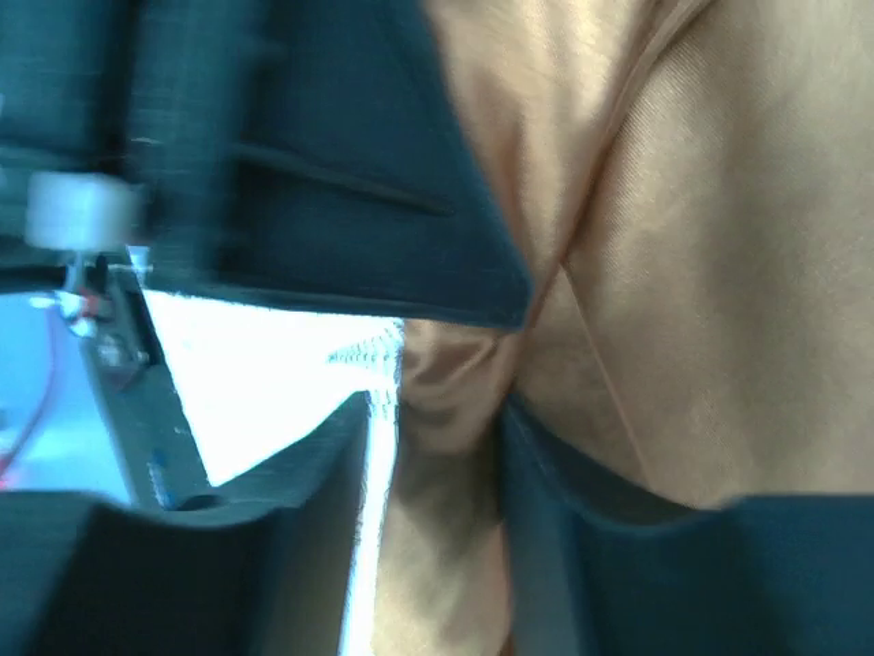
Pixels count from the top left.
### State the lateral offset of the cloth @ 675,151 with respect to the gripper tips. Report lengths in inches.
right by 2.1 in

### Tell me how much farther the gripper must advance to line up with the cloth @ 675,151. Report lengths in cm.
2.6 cm

